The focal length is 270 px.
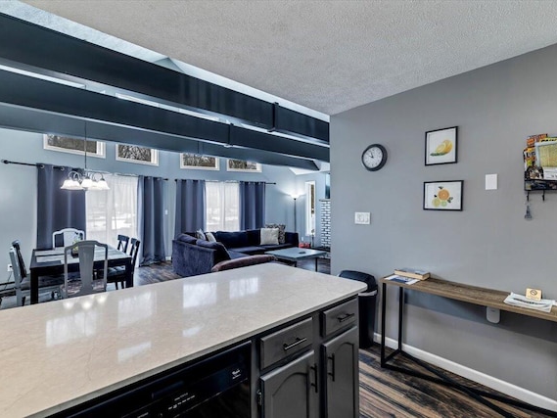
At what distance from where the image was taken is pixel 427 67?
2.11 metres

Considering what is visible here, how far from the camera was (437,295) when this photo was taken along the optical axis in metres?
2.21

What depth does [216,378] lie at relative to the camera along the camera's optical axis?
3.17 ft

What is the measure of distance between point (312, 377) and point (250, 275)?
0.77 meters

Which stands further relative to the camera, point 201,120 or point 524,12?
point 201,120

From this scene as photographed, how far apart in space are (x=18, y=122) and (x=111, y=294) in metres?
3.37

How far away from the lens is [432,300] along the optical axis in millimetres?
2413

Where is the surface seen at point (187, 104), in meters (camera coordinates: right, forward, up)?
(-0.85, 2.56, 0.98)

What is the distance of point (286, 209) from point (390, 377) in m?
7.26

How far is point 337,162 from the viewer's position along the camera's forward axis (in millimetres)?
3151

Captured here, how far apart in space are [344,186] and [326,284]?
1.65 meters

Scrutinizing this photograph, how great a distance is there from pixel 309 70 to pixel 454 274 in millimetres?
2046

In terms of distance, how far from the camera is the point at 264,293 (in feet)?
4.96

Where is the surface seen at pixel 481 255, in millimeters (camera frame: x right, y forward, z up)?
(1588, 2138, -368)

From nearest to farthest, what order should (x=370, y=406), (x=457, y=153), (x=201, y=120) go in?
1. (x=370, y=406)
2. (x=457, y=153)
3. (x=201, y=120)

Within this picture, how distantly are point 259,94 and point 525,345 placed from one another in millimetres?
4119

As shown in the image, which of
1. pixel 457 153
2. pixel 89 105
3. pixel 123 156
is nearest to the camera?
pixel 457 153

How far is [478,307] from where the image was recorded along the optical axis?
7.09ft

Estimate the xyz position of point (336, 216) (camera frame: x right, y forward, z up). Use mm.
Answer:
(670, 3176, -90)

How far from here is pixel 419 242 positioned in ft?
8.17

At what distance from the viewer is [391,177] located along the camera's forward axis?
269 cm

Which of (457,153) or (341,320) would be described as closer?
(341,320)

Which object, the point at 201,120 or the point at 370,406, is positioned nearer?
the point at 370,406
